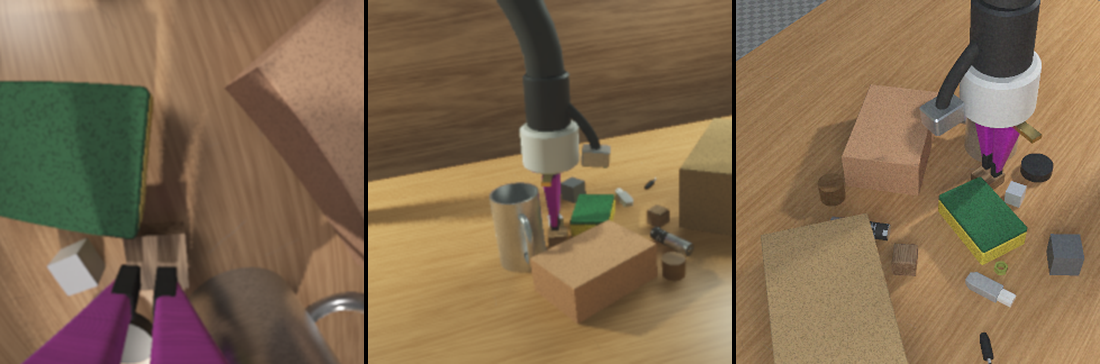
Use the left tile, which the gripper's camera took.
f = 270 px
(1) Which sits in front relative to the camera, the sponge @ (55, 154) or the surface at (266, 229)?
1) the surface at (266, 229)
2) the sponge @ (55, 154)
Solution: 2
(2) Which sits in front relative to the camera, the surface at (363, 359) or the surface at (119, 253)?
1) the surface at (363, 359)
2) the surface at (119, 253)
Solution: 2
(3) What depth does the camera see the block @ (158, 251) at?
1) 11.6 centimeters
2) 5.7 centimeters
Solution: 1
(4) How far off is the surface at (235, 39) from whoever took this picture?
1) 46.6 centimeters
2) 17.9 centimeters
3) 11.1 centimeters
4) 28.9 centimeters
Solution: 3
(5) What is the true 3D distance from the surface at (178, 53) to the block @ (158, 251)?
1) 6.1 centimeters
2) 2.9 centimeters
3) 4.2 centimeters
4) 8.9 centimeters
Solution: 4
